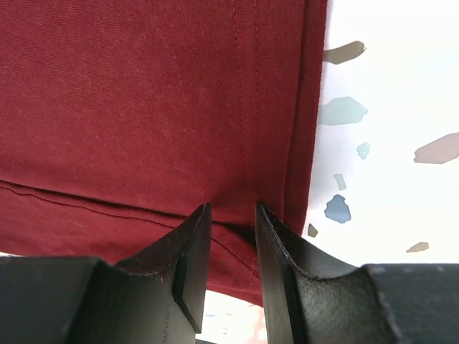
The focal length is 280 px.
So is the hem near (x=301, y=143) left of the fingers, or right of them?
right
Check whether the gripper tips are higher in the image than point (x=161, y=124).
no
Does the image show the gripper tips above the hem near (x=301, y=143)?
no
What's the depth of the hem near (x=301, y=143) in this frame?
11.0 cm
